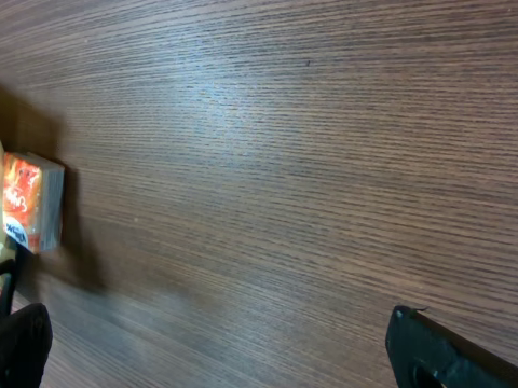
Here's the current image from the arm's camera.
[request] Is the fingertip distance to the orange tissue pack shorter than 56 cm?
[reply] Yes.
